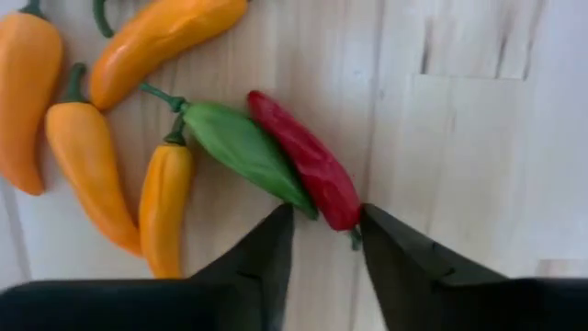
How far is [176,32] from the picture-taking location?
79 millimetres

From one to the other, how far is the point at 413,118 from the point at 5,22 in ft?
0.38

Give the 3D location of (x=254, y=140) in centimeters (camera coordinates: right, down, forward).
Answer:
(-1.2, -0.7, 8.3)

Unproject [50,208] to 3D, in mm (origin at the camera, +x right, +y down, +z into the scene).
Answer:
(-70, 12, 84)

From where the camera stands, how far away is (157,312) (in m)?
0.04

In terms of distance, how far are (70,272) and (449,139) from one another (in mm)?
126

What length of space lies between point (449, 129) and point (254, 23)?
0.07 meters

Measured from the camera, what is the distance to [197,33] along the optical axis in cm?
8.1

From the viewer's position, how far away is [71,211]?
8.4 centimetres

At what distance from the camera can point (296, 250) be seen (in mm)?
101

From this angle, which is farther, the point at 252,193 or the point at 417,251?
the point at 252,193

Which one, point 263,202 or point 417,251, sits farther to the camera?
point 263,202

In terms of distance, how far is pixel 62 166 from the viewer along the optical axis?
0.08m

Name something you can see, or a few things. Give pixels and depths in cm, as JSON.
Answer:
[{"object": "red chilli", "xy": [308, 165], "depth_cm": 8.7}, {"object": "green chilli", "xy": [244, 151], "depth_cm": 8.1}]

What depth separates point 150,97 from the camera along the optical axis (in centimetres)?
8.0

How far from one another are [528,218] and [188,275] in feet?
0.40

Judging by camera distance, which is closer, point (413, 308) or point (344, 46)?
point (413, 308)

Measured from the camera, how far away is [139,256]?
3.52 inches
